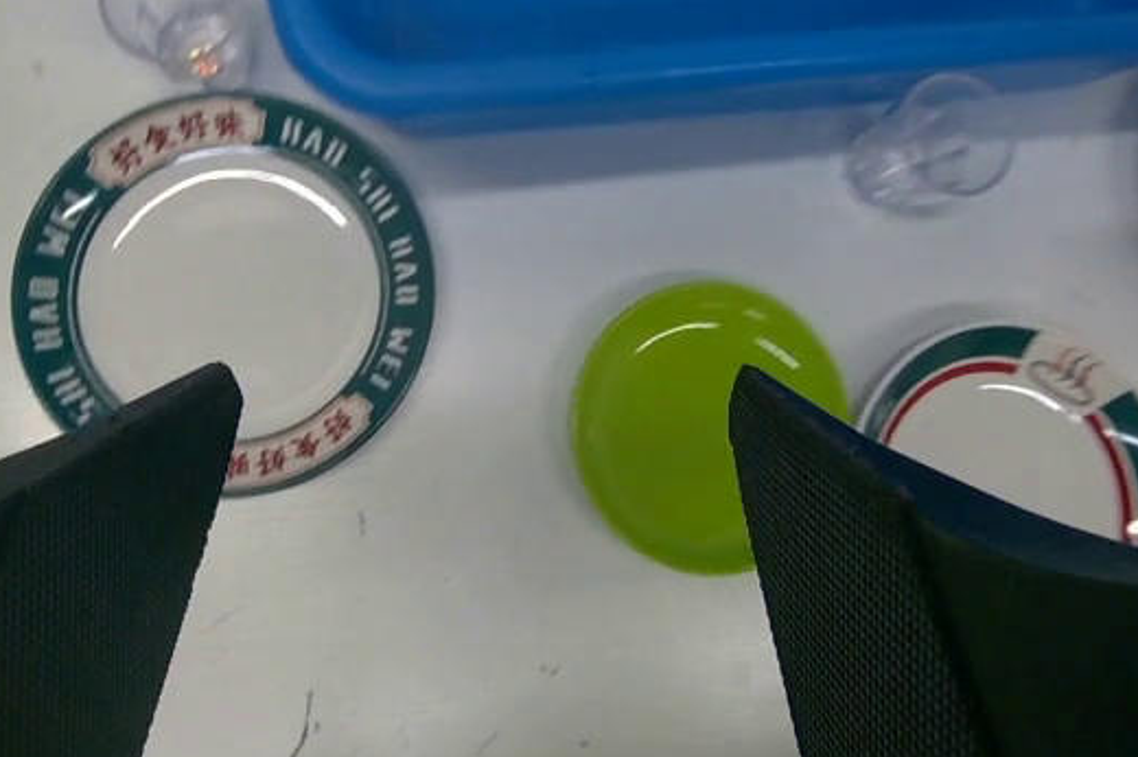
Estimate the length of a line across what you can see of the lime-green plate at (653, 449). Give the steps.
Real size ≈ 14.7 cm
Edge pixels: (624, 535), (772, 297)
Size in pixels = √((772 − 624)² + (535 − 297)²) = 280 px
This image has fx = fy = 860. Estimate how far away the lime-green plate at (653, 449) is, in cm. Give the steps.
Distance = focal length × real size / size in pixels = 860 × 14.7 / 280 = 45.1 cm
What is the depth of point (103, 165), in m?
0.421
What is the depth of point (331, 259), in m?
0.440
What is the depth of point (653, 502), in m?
0.443
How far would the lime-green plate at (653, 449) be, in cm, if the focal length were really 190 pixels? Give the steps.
Distance = focal length × real size / size in pixels = 190 × 14.7 / 280 = 10.0 cm
